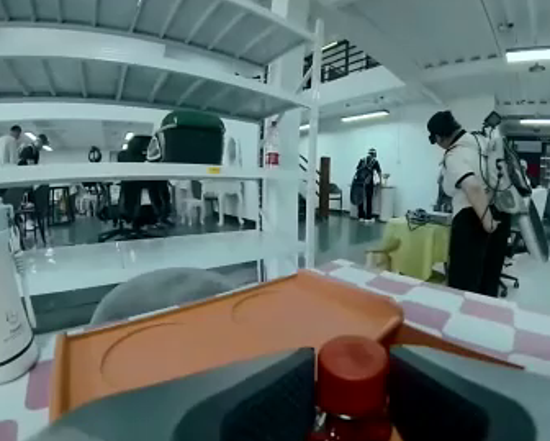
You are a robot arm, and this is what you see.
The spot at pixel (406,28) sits 82.6 in from the camera.
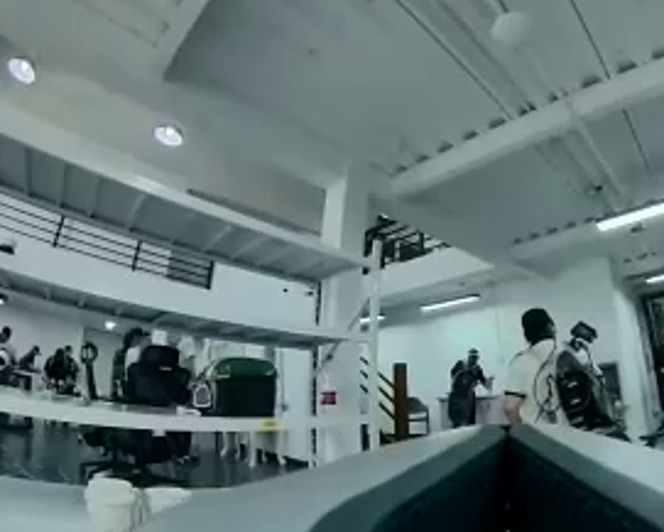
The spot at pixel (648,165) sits 87.4 in from the camera.
